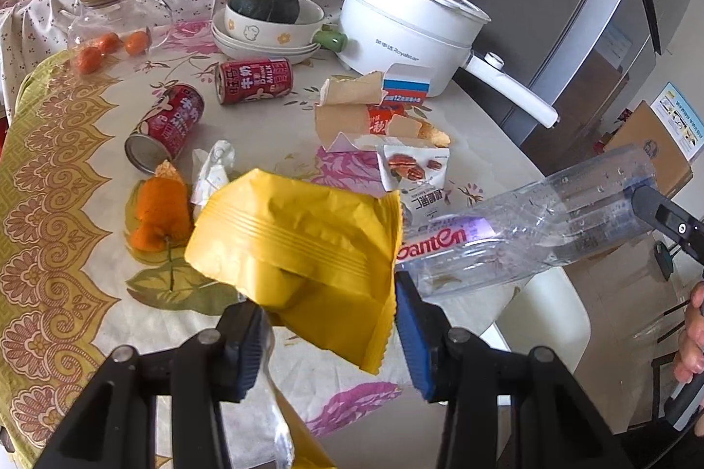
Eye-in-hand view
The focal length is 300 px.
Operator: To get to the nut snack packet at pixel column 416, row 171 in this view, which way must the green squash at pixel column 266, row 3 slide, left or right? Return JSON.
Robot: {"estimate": "right"}
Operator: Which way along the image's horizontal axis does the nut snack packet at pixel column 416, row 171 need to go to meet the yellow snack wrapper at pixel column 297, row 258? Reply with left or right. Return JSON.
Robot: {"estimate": "left"}
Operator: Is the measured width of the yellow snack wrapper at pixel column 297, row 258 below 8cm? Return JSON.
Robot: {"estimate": true}
